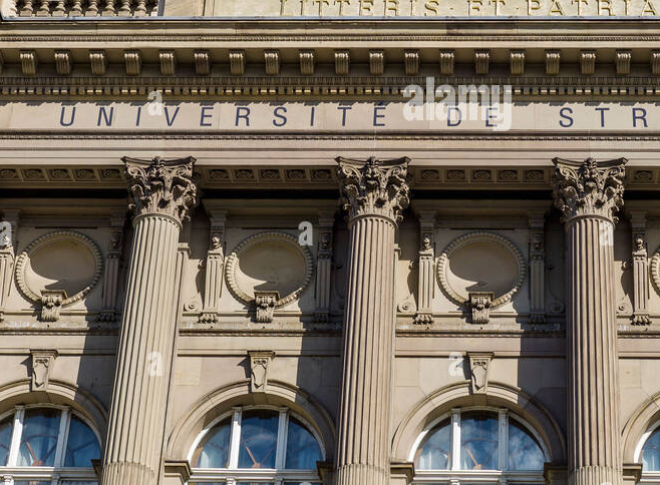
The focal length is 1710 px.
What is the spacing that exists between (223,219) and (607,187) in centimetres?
694

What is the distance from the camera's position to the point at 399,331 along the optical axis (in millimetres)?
29648

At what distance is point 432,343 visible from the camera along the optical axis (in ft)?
97.1

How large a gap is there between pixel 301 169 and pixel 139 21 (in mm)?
3960

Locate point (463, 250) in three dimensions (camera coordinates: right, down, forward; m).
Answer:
(2.40, 0.14, 30.54)

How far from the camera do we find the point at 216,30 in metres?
30.6

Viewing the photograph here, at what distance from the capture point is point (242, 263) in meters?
30.8

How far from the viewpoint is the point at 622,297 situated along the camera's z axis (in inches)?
1169

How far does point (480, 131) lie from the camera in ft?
98.6

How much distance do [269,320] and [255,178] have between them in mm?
2567

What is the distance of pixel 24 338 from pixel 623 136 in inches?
436

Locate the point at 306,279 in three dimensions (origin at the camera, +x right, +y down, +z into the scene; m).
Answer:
(-0.42, 0.65, 30.54)

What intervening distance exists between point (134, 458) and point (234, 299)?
12.4ft

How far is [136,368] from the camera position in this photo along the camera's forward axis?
1129 inches

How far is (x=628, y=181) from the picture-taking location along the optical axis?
97.6 ft

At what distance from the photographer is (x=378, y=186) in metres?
29.7

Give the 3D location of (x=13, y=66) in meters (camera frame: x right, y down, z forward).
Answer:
(-5.72, -3.20, 31.29)

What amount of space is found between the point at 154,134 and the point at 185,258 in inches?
89.1
